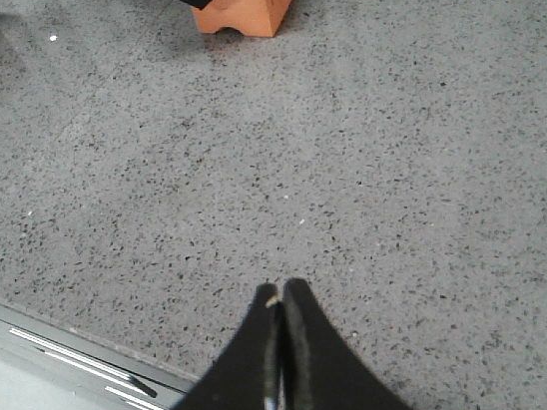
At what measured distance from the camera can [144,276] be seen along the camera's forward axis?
0.27m

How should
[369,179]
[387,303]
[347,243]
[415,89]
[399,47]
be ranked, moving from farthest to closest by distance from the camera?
1. [399,47]
2. [415,89]
3. [369,179]
4. [347,243]
5. [387,303]

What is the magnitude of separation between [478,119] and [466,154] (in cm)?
2.9

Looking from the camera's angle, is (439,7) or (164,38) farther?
(164,38)

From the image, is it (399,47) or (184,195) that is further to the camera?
(399,47)

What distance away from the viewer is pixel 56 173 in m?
0.32

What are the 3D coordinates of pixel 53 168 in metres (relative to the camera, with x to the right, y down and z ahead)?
(-0.143, -0.024, 0.324)

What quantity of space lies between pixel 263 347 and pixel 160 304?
0.595 feet

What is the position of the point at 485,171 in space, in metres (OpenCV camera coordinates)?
(0.116, -0.019, 0.268)

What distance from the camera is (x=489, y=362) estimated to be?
213 millimetres

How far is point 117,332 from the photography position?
0.25 m

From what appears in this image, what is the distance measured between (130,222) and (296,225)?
98 mm

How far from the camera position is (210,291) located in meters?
0.25

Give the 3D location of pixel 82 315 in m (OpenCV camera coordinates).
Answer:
(-0.098, 0.057, 0.259)

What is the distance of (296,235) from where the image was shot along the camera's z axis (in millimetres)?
265

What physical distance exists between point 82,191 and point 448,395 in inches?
9.17

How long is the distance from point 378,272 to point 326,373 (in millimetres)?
174

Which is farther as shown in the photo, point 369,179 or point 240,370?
point 369,179

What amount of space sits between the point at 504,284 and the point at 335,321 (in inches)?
3.16

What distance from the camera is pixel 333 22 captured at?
1.199ft

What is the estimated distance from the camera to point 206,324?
0.24 metres

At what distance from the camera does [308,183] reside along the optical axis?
0.28 metres

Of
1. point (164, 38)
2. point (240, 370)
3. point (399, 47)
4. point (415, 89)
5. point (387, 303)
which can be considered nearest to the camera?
point (240, 370)
